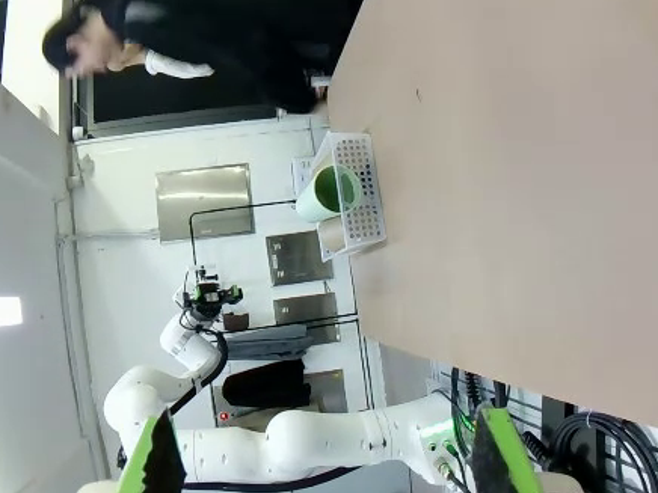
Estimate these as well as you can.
Q1. Which one is closer to the lens, the surface at [88, 89] or the surface at [367, 332], in this image?
A) the surface at [367, 332]
B) the surface at [88, 89]
A1. A)

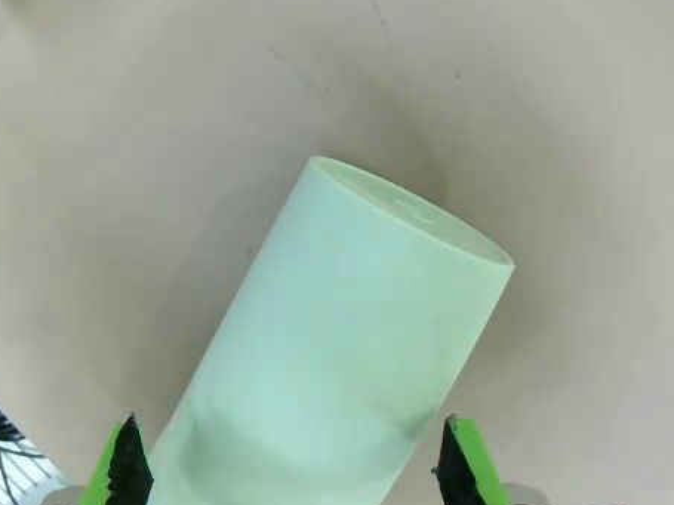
Q2. Which one is closer to the lens, the surface at [142, 113] or the surface at [30, 399], in this image?
A) the surface at [142, 113]
B) the surface at [30, 399]
A2. A)

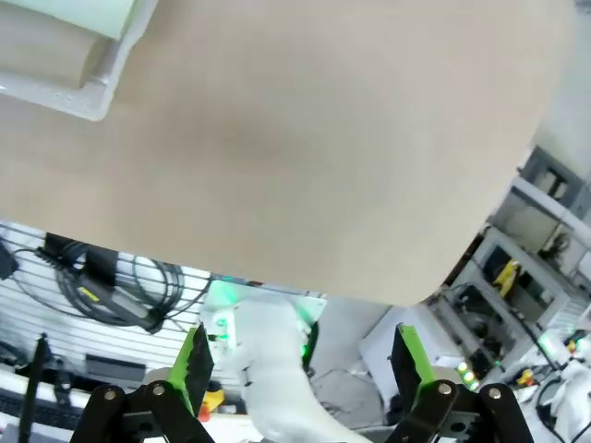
Q3. Which one is closer to the lens, the surface at [99, 229] or the surface at [42, 365], in this image?
A) the surface at [99, 229]
B) the surface at [42, 365]
A3. A)

